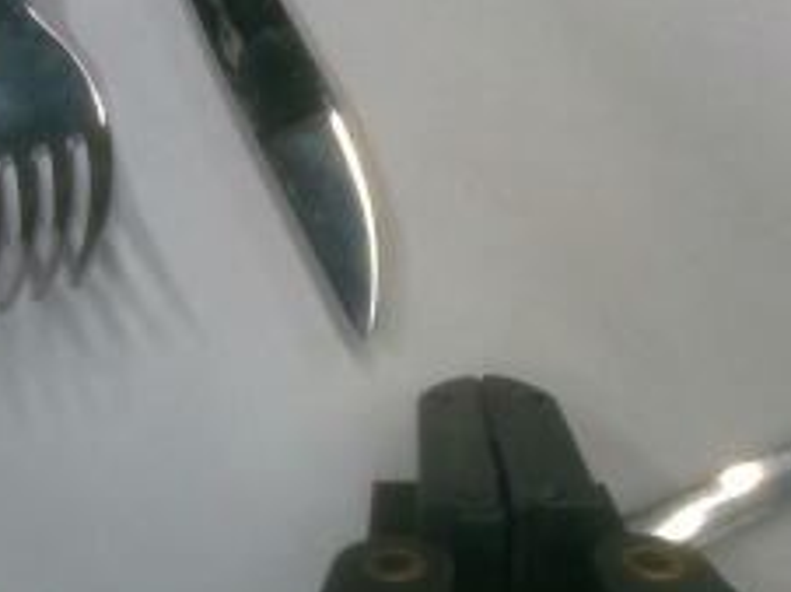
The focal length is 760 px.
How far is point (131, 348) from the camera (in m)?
0.122
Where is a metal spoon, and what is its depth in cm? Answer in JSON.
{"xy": [694, 516], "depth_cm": 11.0}
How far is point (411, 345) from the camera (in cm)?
12.0
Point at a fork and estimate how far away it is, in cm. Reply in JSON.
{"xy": [33, 103], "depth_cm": 13.5}
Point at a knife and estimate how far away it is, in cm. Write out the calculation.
Pixel: (281, 92)
Endpoints: (267, 154), (342, 116)
Size in the image = √((342 - 267)² + (154 - 116)²) = 84 px
Physical size ≈ 1.5 cm
Depth = focal length · physical size / size in the image = 760 · 1.5 / 84 = 13.6 cm
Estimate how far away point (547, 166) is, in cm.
12.8
